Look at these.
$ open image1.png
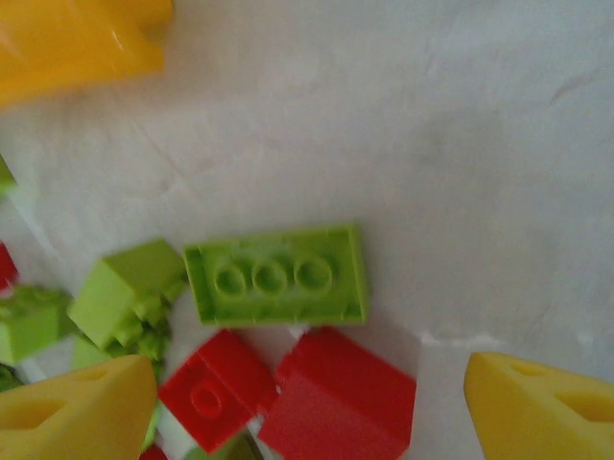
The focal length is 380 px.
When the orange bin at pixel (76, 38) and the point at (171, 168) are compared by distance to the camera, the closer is the orange bin at pixel (76, 38).
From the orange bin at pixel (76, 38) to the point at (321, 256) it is 9.5 cm.
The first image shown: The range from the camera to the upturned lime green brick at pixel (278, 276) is 13.1 cm.
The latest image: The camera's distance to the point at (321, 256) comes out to 12.3 cm.
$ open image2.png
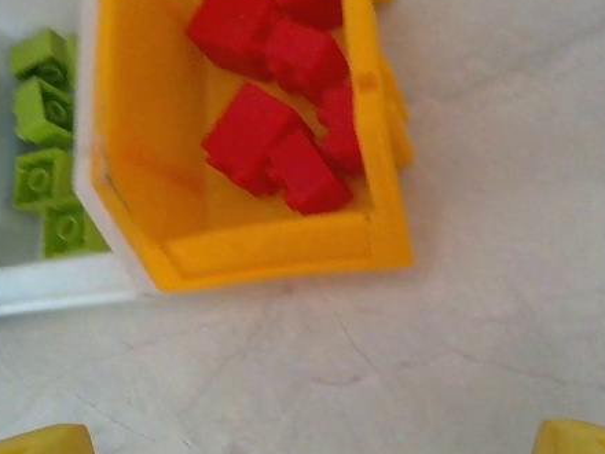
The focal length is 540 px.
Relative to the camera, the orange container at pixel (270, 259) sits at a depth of 22.6 cm.
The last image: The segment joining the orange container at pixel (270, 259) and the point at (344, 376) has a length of 6.7 cm.
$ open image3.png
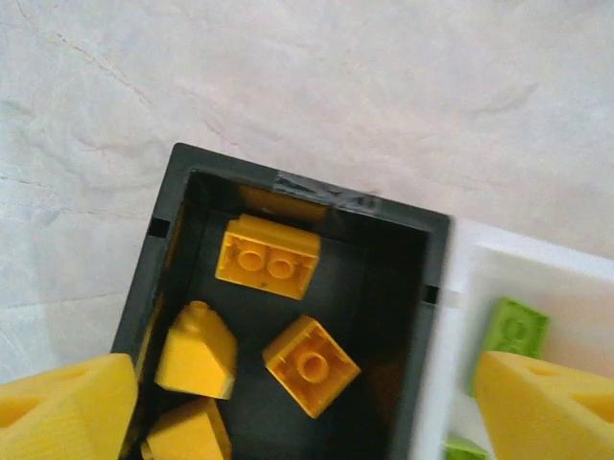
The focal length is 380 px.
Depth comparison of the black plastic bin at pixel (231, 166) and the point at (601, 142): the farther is the point at (601, 142).
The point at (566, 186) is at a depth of 26.1 cm.
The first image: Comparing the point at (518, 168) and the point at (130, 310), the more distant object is the point at (130, 310).
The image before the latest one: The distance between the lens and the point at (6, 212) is 31.2 cm.
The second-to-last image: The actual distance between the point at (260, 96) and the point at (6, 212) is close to 17.2 cm.
